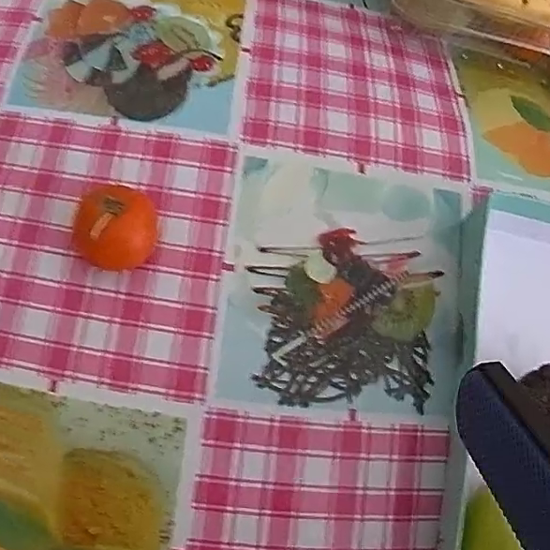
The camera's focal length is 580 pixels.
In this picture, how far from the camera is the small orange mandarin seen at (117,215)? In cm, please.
21.7
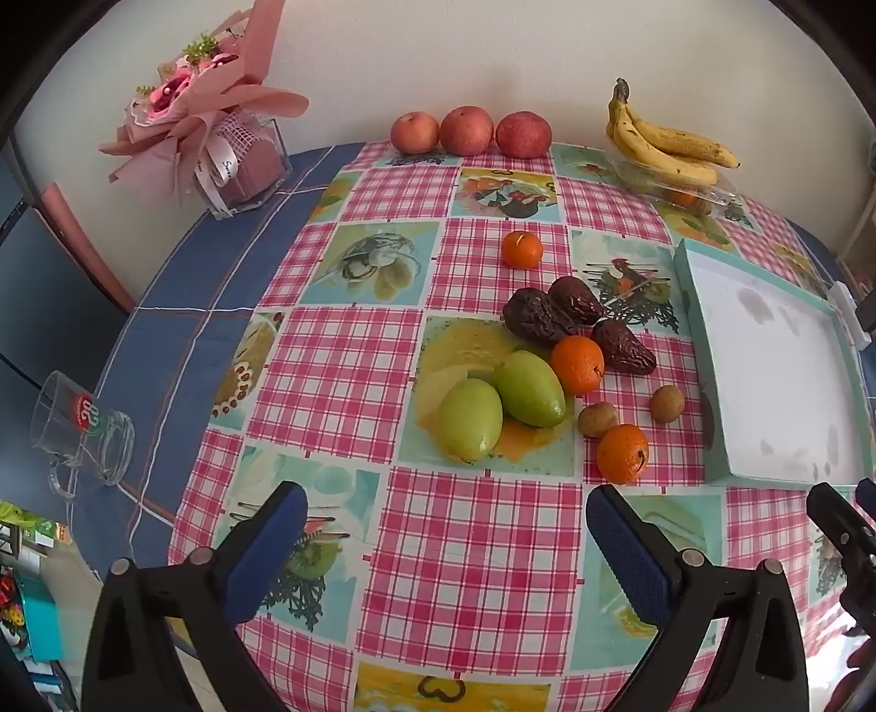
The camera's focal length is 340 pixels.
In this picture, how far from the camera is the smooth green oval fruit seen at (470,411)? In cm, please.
18.2
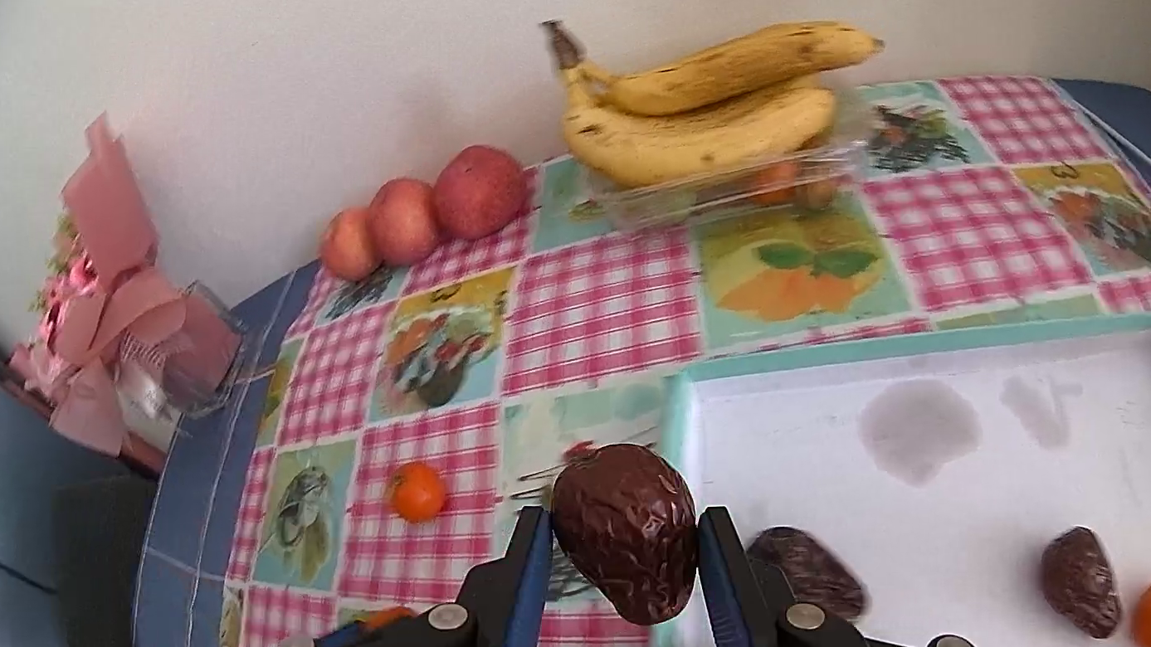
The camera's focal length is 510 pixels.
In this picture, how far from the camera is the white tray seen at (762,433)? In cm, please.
22.8
